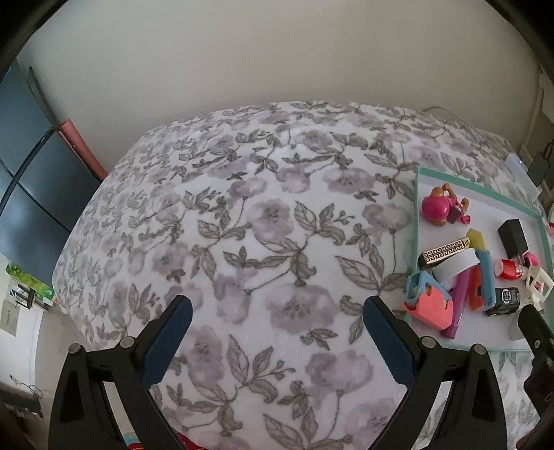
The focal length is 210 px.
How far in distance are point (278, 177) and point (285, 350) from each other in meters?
0.251

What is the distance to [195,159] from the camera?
0.429 m

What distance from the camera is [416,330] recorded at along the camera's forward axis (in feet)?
0.567

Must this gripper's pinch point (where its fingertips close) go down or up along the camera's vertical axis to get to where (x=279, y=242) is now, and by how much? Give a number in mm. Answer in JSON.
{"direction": "up", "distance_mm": 30}

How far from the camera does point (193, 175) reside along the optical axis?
398 mm

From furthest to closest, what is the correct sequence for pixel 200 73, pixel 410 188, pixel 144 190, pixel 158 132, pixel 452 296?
pixel 158 132 > pixel 200 73 > pixel 144 190 > pixel 410 188 > pixel 452 296

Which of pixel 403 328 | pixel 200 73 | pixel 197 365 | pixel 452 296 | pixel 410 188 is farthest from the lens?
pixel 200 73

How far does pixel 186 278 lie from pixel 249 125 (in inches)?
14.86

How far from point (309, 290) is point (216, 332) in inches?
4.68

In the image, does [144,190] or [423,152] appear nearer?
[423,152]

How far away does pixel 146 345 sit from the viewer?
0.062 m

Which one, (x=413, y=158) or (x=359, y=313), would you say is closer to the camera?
(x=359, y=313)

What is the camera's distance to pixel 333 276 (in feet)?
0.757

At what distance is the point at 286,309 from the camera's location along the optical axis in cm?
22.3

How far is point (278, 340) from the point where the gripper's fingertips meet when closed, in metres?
0.106

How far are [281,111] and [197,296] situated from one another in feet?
1.475

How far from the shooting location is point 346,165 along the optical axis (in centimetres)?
31.3

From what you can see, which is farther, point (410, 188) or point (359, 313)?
point (410, 188)

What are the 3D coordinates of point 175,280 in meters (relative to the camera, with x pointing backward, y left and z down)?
(-0.275, 0.143, 0.060)

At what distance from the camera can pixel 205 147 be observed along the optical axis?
17.67 inches

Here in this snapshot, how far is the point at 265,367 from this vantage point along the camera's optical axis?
0.194 metres

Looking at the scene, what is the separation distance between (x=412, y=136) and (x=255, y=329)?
430mm

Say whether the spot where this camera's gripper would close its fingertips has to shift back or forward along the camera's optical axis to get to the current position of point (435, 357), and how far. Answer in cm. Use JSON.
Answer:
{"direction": "back", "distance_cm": 7.8}

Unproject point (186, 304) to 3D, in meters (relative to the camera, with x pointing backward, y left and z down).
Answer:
(-0.099, 0.046, 0.034)

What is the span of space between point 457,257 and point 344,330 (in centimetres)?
14.2

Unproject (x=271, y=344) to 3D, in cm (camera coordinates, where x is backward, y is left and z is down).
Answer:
(-20.6, 0.4, 11.3)

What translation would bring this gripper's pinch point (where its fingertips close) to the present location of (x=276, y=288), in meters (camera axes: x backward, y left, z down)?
(-0.108, -0.001, 0.023)
